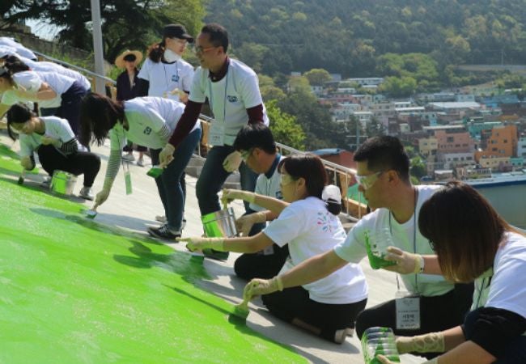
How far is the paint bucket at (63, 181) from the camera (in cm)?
890.6
